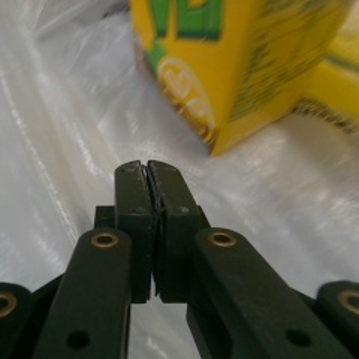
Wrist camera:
> Measure how much further back the spot at pixel column 84, row 91 is relative to the carton seen at column 234, row 62. Tell me briefly.
Just about 59 mm.
> Measure how much further back the spot at pixel column 124, row 68 is relative to the spot at pixel column 114, row 156. Tell me briefly.
Just about 25 mm.
> Measure how much further back the spot at pixel column 162, row 75 is relative to the spot at pixel column 329, row 278. Tell me briefly.
Just about 21 mm.
> farther from camera: the spot at pixel column 219, row 270 or the spot at pixel column 163, row 120? Answer in a sentence.
My answer is the spot at pixel column 163, row 120.
> Please give distance of the spot at pixel column 219, row 270 from the carton seen at column 234, row 62. Tell me briefly.
Straight line: 57 mm.
